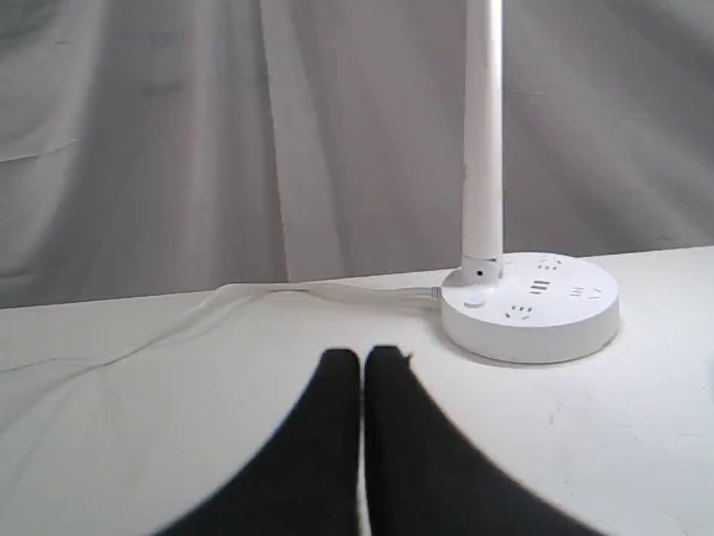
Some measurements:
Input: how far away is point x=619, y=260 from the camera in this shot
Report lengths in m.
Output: 0.706m
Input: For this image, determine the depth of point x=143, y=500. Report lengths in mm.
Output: 453mm
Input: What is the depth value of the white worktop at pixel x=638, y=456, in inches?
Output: 17.4in
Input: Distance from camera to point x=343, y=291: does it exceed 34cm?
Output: yes
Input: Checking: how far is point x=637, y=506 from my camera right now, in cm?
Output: 40.3cm
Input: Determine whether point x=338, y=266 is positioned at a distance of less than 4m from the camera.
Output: yes
